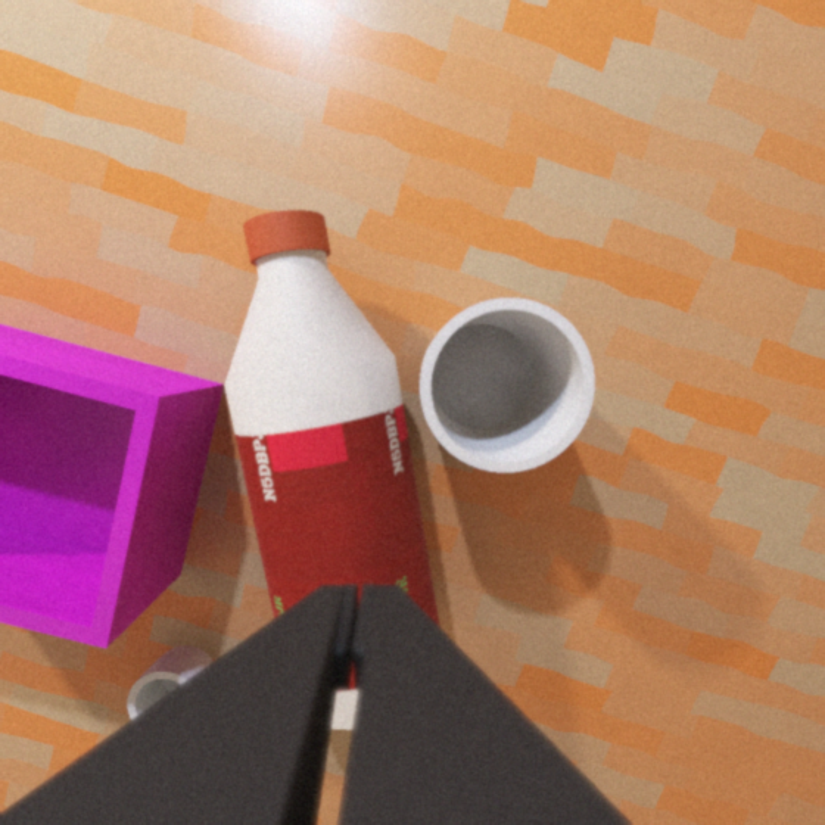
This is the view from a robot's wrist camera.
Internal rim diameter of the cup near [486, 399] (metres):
0.05
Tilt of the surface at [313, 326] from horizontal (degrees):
33
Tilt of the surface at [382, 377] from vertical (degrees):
31
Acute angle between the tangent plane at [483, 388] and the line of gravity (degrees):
90
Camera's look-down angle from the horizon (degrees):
83
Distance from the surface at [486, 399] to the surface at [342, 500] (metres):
0.09
